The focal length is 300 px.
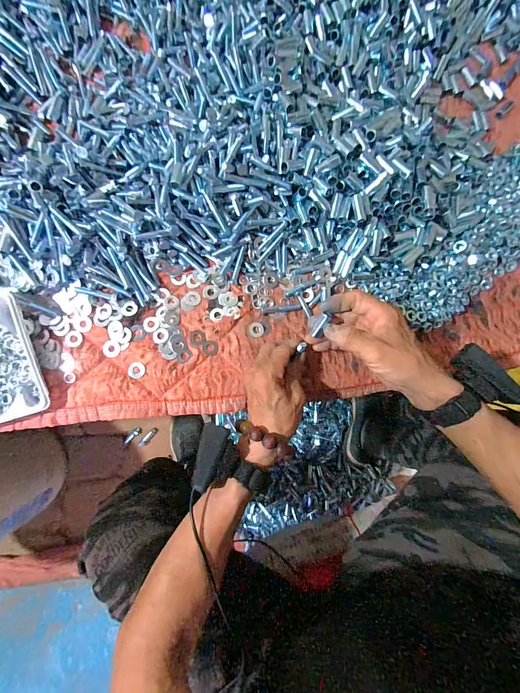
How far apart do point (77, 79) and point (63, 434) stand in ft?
2.37

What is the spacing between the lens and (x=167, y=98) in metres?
0.42

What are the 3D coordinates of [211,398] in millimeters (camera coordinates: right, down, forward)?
(-65, 71, 412)

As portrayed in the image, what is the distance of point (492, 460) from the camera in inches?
12.59

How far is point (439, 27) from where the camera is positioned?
0.46m

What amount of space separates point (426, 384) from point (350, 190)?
0.27m

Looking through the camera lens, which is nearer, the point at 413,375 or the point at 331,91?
the point at 413,375

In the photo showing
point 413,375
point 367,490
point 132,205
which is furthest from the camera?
point 367,490

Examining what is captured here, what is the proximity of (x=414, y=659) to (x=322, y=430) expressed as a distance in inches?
17.66

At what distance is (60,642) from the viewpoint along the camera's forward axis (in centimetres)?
78.1

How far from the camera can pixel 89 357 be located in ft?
1.33

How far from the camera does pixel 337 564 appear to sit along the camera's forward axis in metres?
0.48

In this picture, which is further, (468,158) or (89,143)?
(468,158)

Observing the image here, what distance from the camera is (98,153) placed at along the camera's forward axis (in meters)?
0.41

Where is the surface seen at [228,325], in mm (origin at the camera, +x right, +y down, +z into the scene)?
(-43, -29, 419)

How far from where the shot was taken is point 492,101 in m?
0.48

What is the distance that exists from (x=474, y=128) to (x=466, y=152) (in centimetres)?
7.0

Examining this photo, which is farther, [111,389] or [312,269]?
[312,269]

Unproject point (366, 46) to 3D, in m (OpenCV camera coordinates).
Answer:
(0.160, -0.451, 0.458)

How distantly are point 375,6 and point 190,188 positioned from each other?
0.40 m

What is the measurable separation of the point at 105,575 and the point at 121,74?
0.64 metres

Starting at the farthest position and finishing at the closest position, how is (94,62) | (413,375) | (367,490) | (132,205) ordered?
(367,490)
(94,62)
(132,205)
(413,375)

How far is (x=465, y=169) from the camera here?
1.487 feet
